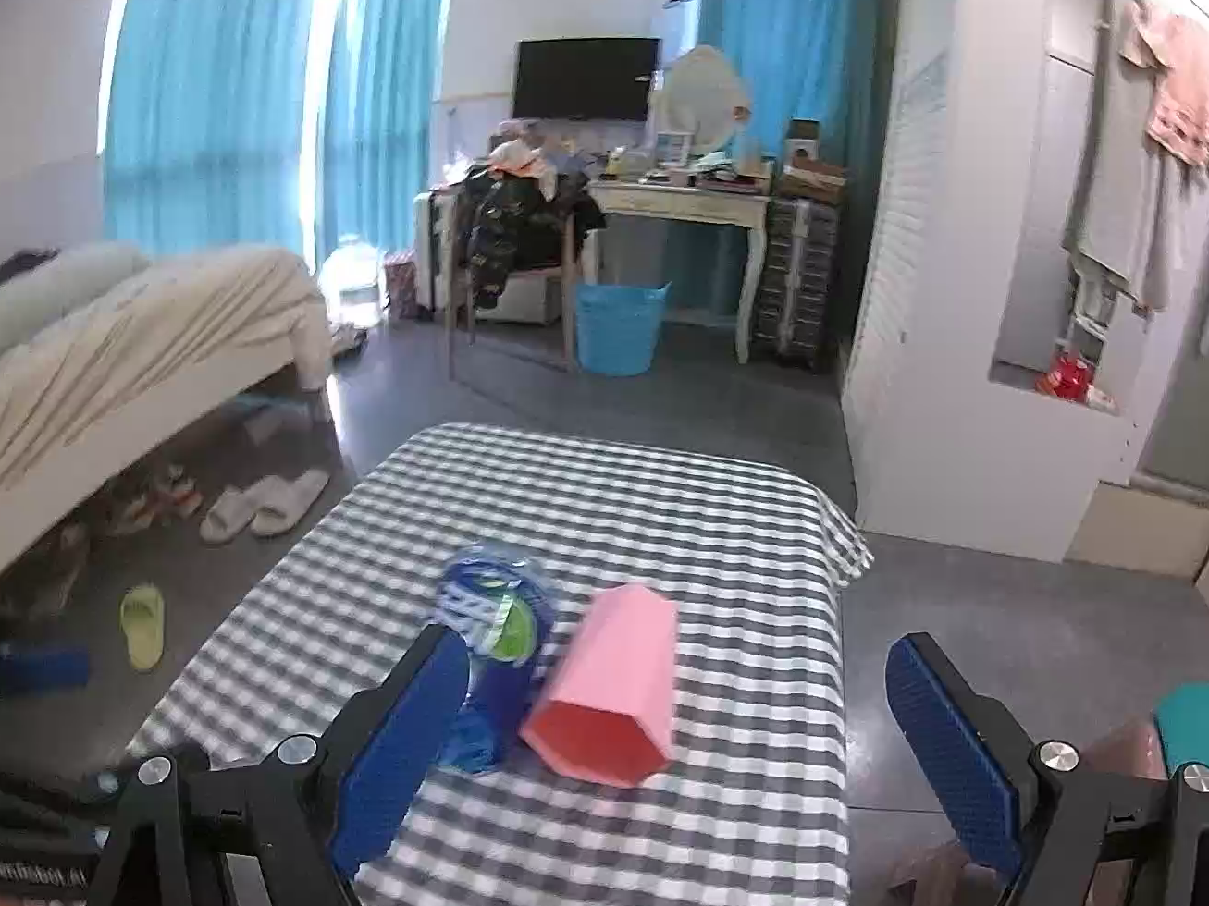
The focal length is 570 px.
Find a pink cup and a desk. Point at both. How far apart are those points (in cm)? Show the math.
Pink cup: pixel (611, 688), depth ≈ 23.2 cm
Desk: pixel (681, 202), depth ≈ 210.2 cm
Offset in the image plane ≈ 117.2 cm
Depth offset = 210.2 − 23.2 = 187.0 cm
Total distance = √(offset in the image plane² + depth offset²) = √(117.2² + 187.0²) = 220.7 cm
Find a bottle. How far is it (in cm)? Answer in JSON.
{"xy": [491, 642], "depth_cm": 24.3}
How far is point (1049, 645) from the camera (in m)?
1.027
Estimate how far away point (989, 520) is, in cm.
127.1
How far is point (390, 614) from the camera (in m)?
0.329
